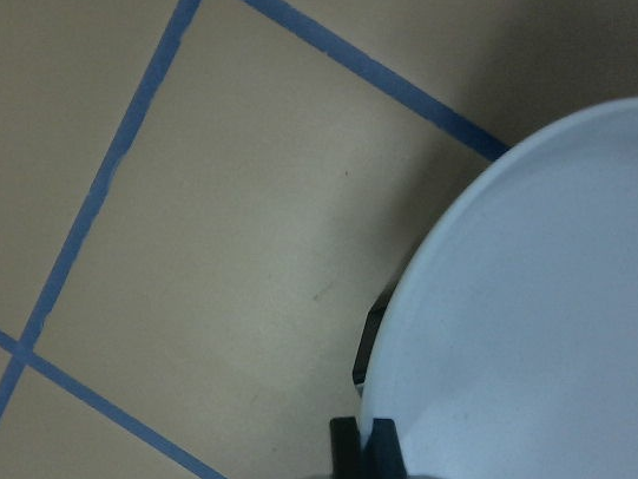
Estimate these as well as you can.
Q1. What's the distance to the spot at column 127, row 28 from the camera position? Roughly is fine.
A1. 27 centimetres

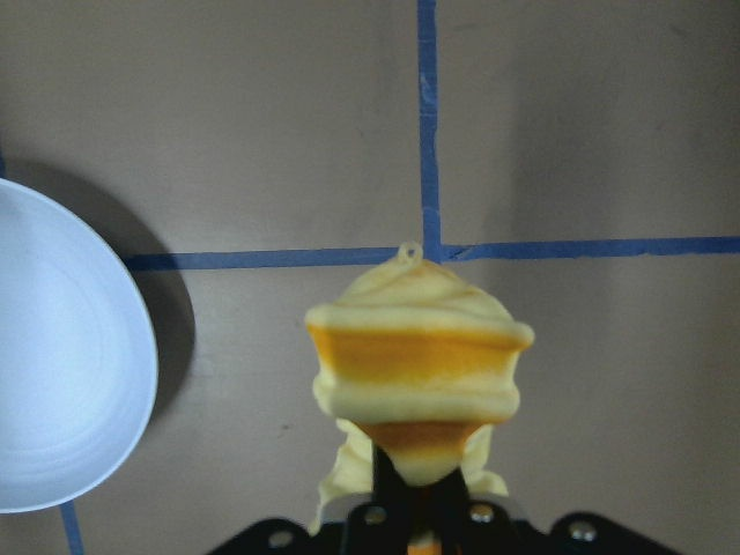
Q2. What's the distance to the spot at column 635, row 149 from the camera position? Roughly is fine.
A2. 30 centimetres

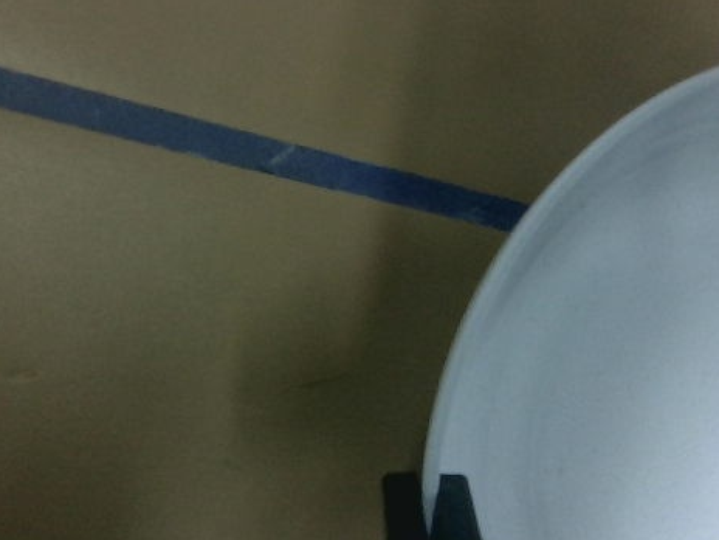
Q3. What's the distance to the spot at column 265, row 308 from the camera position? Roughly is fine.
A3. 20 centimetres

